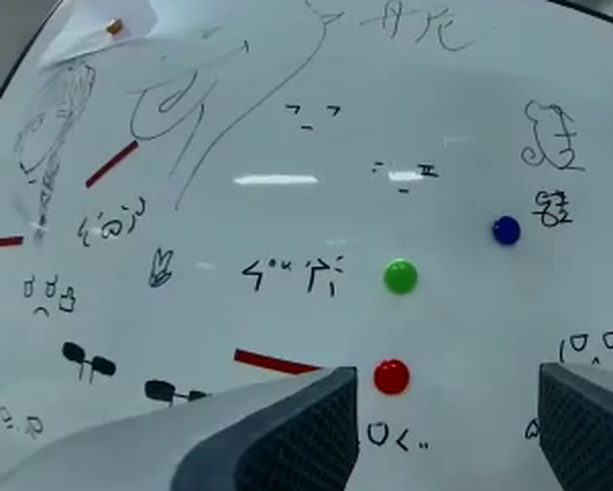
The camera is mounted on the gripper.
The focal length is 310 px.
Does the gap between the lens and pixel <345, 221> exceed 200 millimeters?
yes
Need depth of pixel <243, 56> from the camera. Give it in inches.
14.7 inches
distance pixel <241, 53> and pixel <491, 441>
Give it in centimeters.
50.9 centimeters
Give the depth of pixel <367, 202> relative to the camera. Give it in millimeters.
294 millimeters
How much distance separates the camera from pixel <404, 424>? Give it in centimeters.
24.2 centimeters
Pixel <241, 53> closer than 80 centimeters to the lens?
yes
